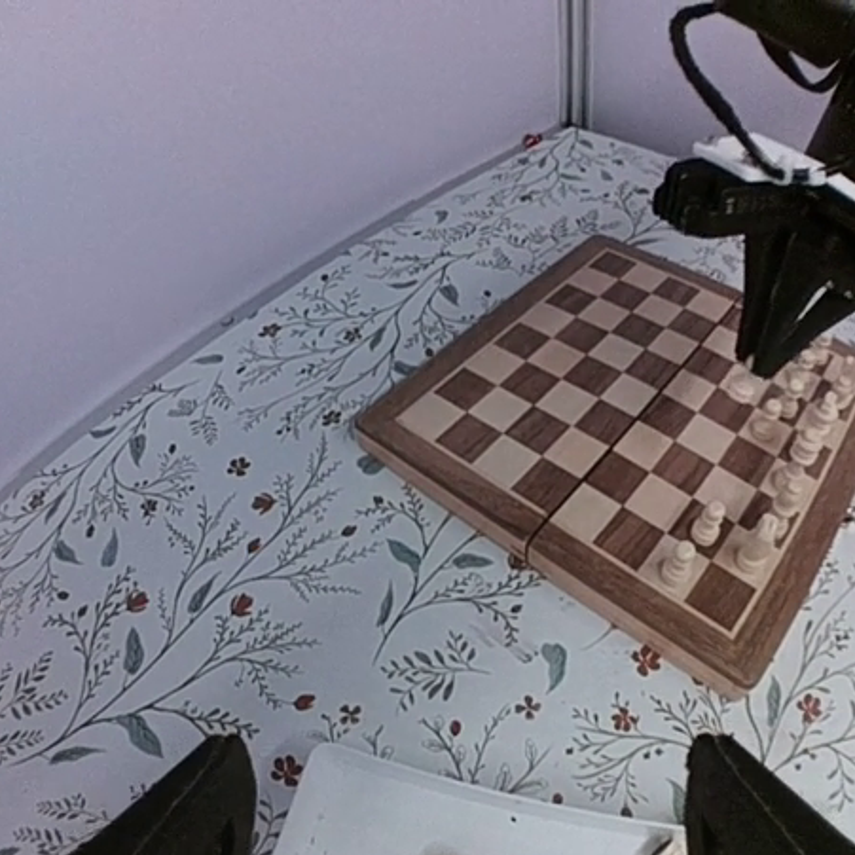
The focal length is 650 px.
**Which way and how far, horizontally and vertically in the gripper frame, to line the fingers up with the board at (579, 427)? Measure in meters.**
right: 0.068 m / down: 0.073 m

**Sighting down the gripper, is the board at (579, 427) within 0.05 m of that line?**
no

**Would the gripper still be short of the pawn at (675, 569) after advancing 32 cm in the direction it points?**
no

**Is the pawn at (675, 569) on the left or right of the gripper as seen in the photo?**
right

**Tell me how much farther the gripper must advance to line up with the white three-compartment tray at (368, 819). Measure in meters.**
0.109 m

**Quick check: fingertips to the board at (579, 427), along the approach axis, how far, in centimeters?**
30.1 cm

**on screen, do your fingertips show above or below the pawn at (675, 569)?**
below

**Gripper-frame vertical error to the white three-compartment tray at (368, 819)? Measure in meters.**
down: 0.196 m

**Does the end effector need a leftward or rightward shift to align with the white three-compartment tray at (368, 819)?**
left

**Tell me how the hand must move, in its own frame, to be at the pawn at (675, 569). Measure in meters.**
right: 0.106 m / down: 0.107 m / forward: 0.197 m

